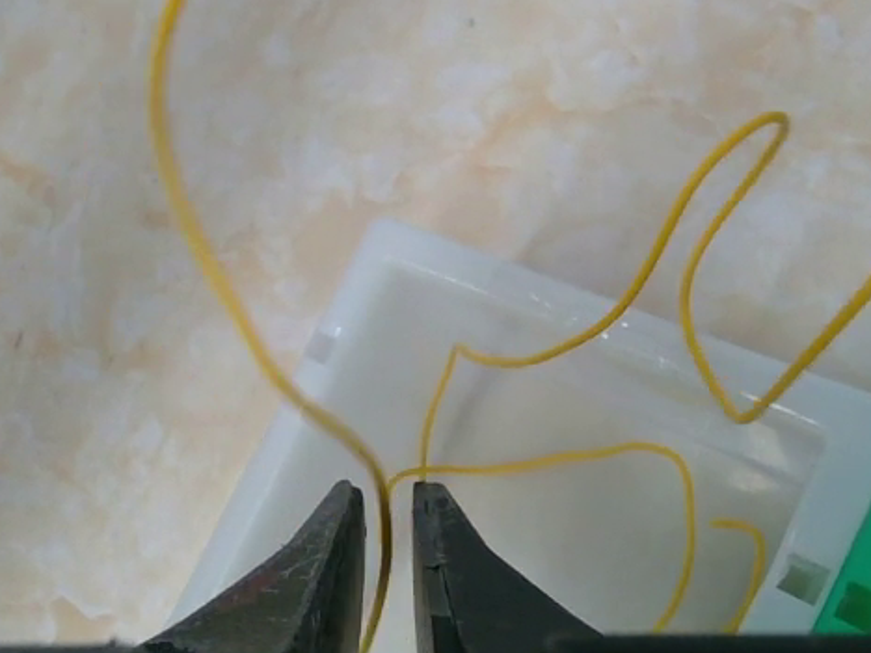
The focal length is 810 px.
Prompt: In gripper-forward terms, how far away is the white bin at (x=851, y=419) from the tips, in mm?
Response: 7mm or so.

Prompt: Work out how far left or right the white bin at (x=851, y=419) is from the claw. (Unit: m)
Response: 0.083m to the right, roughly.

